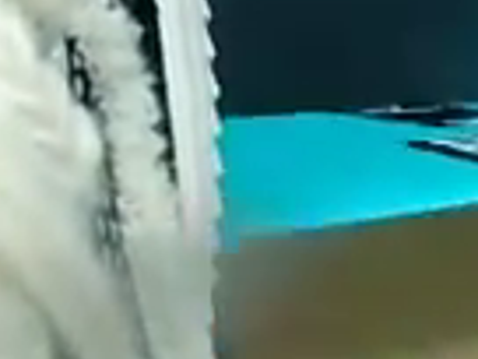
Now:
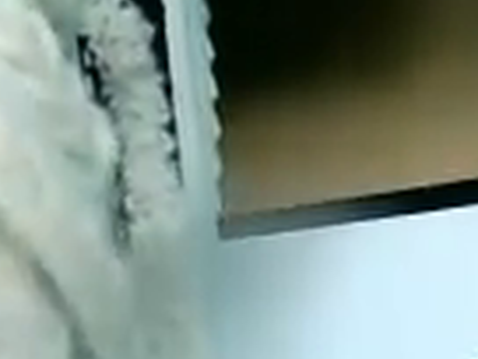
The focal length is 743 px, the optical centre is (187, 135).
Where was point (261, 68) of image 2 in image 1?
[331, 353]
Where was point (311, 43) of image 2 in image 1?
[350, 341]
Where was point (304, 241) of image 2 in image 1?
out of view
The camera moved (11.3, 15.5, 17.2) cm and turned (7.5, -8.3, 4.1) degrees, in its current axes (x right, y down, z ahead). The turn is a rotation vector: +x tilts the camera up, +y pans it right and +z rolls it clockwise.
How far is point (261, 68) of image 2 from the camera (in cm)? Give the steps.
Same point in image 1: (331, 353)
Lens distortion: too large to triangulate
Estimated depth ≈ 14.3 cm
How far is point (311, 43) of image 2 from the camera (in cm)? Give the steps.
Same point in image 1: (350, 341)
Lens distortion: too large to triangulate
Estimated depth ≈ 14.4 cm
